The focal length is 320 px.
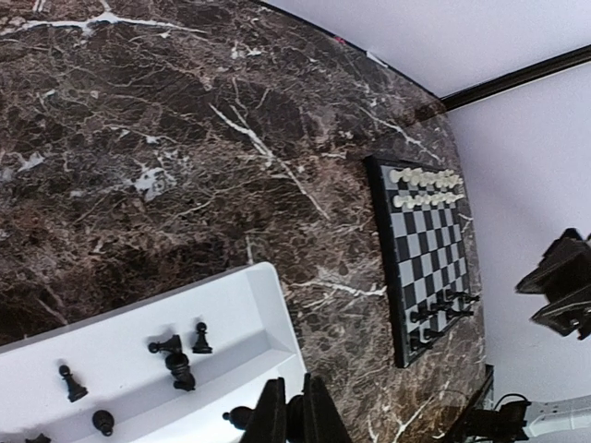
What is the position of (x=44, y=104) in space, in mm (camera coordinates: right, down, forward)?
(-179, -87, 174)

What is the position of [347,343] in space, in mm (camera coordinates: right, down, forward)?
(66, 133, 327)

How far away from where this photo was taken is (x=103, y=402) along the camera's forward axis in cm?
16.7

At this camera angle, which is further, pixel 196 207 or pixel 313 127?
pixel 313 127

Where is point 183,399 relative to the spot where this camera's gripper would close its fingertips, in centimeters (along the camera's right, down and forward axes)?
(-8.0, 7.7, 11.0)

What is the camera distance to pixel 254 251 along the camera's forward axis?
0.897 feet

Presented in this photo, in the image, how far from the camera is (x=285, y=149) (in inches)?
12.49

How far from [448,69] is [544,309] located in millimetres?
590

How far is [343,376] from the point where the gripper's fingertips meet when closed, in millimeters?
255

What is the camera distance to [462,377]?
0.523 m

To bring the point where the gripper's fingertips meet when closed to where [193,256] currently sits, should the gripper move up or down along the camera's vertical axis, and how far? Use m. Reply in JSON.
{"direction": "up", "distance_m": 0.028}

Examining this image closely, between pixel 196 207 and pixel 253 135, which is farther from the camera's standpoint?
pixel 253 135

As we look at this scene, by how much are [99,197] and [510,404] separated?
75.7cm

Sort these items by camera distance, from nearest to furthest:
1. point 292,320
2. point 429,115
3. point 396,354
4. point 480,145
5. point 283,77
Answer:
point 292,320 < point 283,77 < point 396,354 < point 429,115 < point 480,145

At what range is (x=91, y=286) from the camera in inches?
7.22

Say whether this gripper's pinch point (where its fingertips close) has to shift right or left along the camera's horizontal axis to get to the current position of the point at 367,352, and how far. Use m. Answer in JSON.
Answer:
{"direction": "right", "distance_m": 0.092}

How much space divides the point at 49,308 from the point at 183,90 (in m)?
0.205

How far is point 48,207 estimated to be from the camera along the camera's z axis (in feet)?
0.563

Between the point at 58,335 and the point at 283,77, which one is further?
the point at 283,77

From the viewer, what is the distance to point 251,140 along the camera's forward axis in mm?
292

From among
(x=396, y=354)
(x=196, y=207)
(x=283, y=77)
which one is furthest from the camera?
(x=396, y=354)

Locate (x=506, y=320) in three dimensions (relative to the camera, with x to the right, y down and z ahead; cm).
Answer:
(56.0, 25.1, 65.2)

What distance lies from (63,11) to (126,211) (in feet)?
0.634

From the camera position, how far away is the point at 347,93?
0.411m

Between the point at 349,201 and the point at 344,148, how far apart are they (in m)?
0.069

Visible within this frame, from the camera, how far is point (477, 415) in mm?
505

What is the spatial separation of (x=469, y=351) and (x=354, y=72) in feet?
1.936
